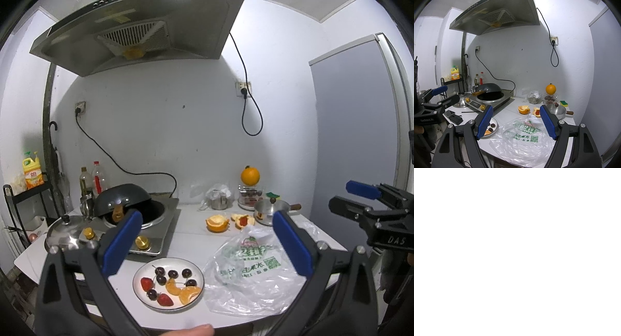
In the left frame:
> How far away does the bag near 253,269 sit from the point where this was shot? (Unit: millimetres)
378
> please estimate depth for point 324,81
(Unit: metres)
0.530
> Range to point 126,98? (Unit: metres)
0.751
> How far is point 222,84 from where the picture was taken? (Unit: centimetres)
78.7
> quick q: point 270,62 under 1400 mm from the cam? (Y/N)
Y
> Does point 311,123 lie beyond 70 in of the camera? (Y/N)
N
